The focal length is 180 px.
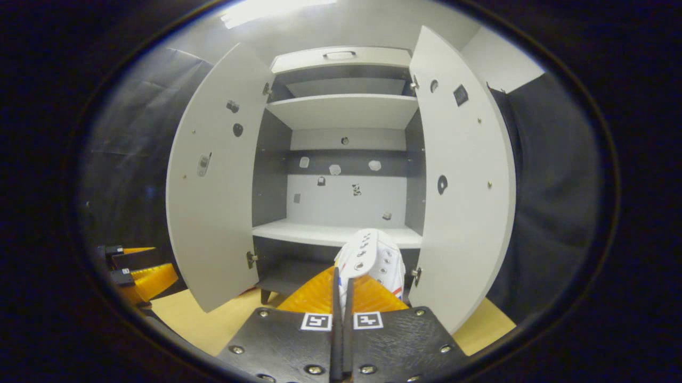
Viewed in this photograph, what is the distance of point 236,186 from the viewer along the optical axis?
36.9 cm

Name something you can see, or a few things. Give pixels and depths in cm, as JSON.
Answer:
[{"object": "white shoe", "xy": [370, 260], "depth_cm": 12.7}]

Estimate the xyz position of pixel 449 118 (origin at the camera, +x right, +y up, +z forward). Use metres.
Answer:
(0.198, 0.161, 0.237)

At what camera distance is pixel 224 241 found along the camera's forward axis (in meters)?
0.32

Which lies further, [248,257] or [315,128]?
[315,128]

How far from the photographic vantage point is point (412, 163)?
56.4 cm

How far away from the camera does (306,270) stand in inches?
21.53

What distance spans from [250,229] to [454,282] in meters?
0.50

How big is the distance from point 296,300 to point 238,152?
1.364 ft

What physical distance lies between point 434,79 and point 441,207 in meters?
0.32

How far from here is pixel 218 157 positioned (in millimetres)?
292

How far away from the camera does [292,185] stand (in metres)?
0.72

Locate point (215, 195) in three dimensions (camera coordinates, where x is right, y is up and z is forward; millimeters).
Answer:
(-273, 0, 295)

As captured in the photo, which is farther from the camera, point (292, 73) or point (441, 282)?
point (292, 73)

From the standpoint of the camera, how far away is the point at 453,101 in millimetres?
206

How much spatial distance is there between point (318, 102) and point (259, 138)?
225 millimetres

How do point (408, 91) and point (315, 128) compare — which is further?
point (315, 128)

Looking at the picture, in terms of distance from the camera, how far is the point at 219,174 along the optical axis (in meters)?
0.30
